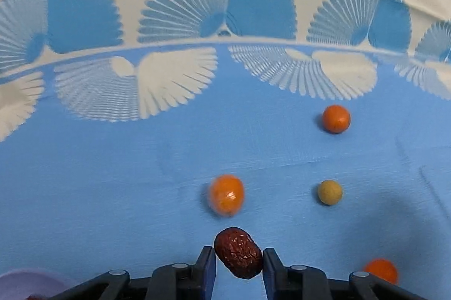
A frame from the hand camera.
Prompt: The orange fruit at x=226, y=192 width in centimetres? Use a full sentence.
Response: The physical width of the orange fruit at x=226, y=192 comes out to 3.5 centimetres.

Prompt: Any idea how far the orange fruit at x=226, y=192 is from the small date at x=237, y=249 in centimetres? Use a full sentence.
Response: The small date at x=237, y=249 lies at a distance from the orange fruit at x=226, y=192 of about 14.0 centimetres.

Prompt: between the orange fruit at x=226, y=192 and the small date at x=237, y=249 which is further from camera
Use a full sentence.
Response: Between the orange fruit at x=226, y=192 and the small date at x=237, y=249, the object deeper in the scene is the orange fruit.

